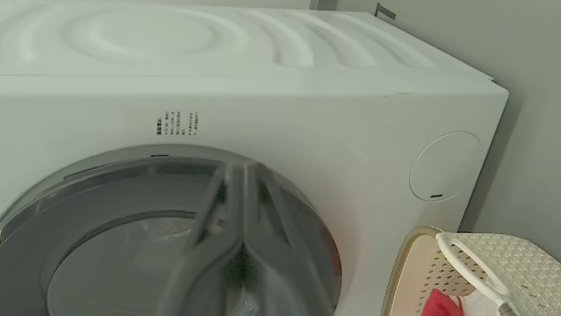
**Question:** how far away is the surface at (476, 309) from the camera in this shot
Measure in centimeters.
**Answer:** 49.2 centimeters or so.

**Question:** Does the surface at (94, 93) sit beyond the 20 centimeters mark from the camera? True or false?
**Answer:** True.

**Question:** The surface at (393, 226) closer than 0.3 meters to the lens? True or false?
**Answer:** False.

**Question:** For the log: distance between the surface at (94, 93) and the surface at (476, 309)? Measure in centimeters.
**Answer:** 42.9 centimeters or so.

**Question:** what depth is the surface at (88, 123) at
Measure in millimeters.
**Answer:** 389 millimeters from the camera.

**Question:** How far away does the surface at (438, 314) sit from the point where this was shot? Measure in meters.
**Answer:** 0.511 meters, roughly.

